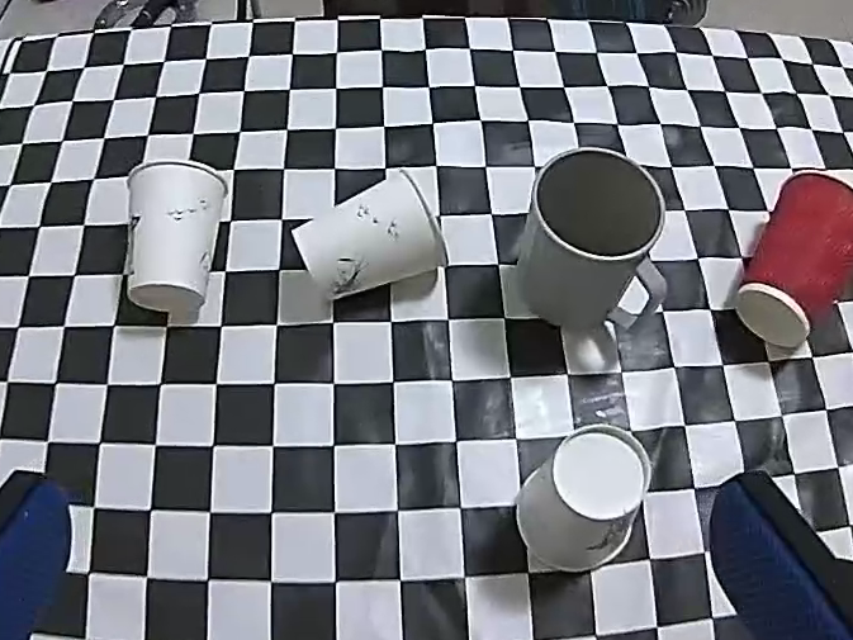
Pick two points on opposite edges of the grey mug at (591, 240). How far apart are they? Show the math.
Actual size ≈ 12.2 cm
Opposite edges: (591, 148), (591, 328)
Size in the image = 328 − 148 = 180 px
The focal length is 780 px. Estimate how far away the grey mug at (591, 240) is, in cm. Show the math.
Distance from the camera = focal length × actual size / size in the image = 780 × 12.2 / 180 = 52.9 cm
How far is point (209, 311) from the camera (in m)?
0.55
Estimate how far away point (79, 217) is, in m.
0.59
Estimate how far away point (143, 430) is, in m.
0.50
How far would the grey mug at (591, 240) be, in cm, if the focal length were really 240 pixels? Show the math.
Distance from the camera = focal length × actual size / size in the image = 240 × 12.2 / 180 = 16.3 cm
